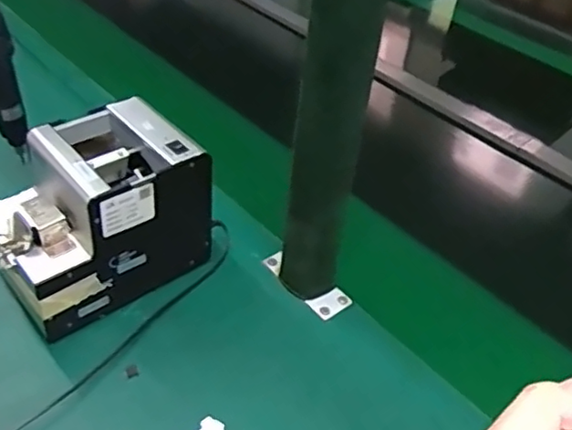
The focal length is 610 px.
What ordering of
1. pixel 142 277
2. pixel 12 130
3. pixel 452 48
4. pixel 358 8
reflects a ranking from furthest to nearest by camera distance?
pixel 452 48 → pixel 12 130 → pixel 142 277 → pixel 358 8

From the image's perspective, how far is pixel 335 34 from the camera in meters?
0.46

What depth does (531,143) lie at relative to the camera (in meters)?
0.91

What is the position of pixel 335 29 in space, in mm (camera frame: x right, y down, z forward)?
(37, -140, 459)

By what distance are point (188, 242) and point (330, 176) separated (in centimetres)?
17.1

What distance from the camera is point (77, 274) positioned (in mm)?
535

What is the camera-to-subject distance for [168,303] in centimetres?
61.0

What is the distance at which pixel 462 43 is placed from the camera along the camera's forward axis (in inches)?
59.33

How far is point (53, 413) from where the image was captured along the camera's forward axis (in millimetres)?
512

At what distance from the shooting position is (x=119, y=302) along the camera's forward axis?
23.24 inches

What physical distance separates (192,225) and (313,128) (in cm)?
17.1

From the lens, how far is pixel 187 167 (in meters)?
0.55

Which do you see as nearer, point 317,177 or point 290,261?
point 317,177

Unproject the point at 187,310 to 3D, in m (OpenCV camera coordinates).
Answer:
(-0.097, 0.094, 0.605)

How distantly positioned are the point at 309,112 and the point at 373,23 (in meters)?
0.09

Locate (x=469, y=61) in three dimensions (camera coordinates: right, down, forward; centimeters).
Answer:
(45.3, -37.9, 150.5)

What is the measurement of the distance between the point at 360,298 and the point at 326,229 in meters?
0.11

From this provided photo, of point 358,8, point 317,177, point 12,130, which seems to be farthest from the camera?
point 12,130

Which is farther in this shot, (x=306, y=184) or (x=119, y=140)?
(x=119, y=140)

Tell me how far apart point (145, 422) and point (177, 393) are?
3.6 centimetres

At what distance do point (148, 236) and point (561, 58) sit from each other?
1.12m

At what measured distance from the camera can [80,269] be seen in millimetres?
535
